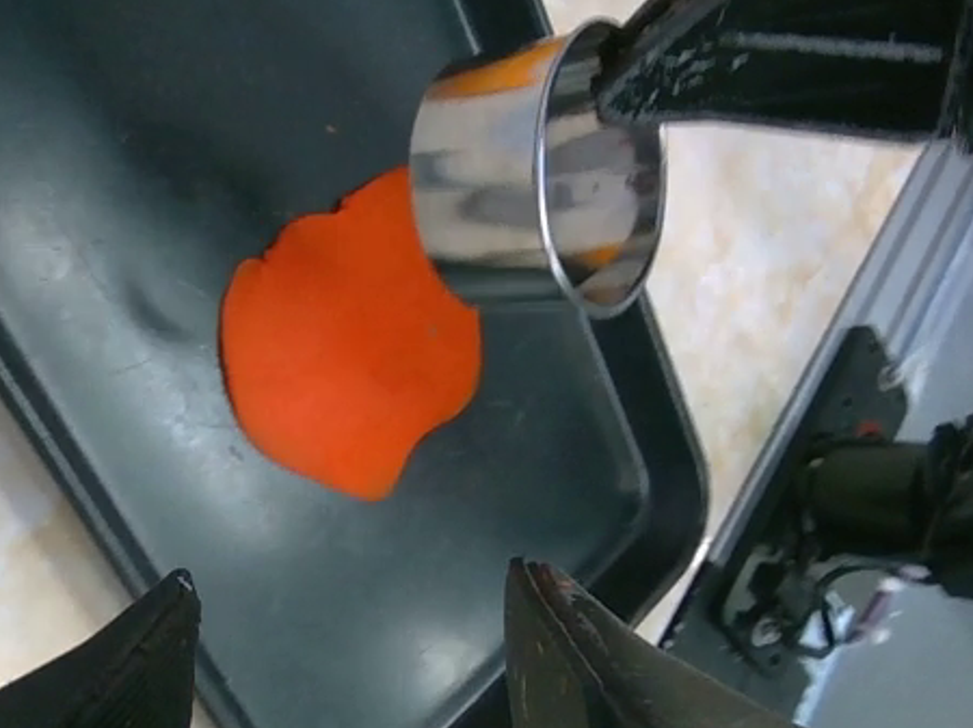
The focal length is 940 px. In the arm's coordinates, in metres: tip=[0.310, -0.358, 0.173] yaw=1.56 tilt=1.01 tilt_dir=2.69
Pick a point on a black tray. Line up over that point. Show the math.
Black tray: at (98, 109)
Going straight down, the gripper lands at: (101, 537)
Gap right in the image ≈ 0.004 m
Gap up in the image ≈ 0.125 m
Image right, in the arm's axes = (cos(yaw), sin(yaw)) = (cos(1.56), sin(1.56)) = (0.011, 1.000)
Image up, in the arm's axes = (-sin(yaw), cos(yaw)) = (-1.000, 0.011)
Move = gap right · image right + gap up · image up = 0.004 · (0.011, 1.000) + 0.125 · (-1.000, 0.011) = (-0.125, 0.005) m
New position = tip + move = (0.310, -0.358) + (-0.125, 0.005) = (0.185, -0.353) m
Length of the move = √((-0.125)² + 0.005²) = 0.125 m
Lined up before the move (within 0.02 m)? 0.125 ≥ 0.02, so no
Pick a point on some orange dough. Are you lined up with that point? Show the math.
Orange dough: at (347, 325)
Going straight down, the gripper lands at: (101, 537)
Gap right in the image ≈ 0.092 m
Gap up in the image ≈ 0.069 m
Image right, in the arm's axes = (cos(yaw), sin(yaw)) = (cos(1.56), sin(1.56)) = (0.011, 1.000)
Image up, in the arm's axes = (-sin(yaw), cos(yaw)) = (-1.000, 0.011)
Move = gap right · image right + gap up · image up = 0.092 · (0.011, 1.000) + 0.069 · (-1.000, 0.011) = (-0.068, 0.093) m
New position = tip + move = (0.310, -0.358) + (-0.068, 0.093) = (0.242, -0.265) m
Length of the move = √((-0.068)² + 0.093²) = 0.115 m
Lined up (within 0.02 m)? 0.115 ≥ 0.02, so no
